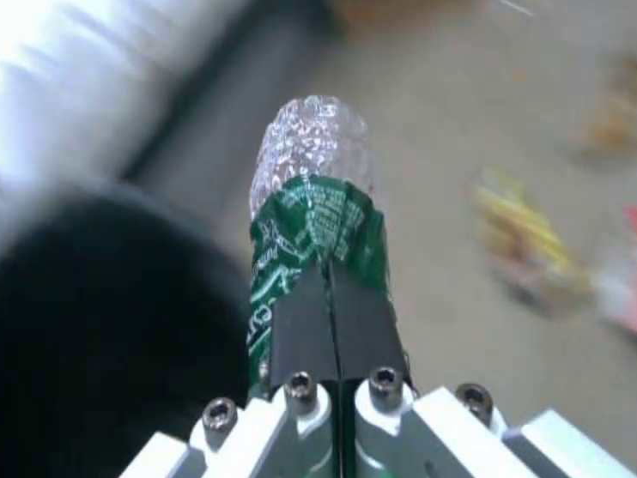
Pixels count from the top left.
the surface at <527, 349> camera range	0.521 m
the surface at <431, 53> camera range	1.137 m
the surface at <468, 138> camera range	0.831 m
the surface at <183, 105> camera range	0.966 m
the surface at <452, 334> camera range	0.580 m
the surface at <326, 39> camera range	1.504 m
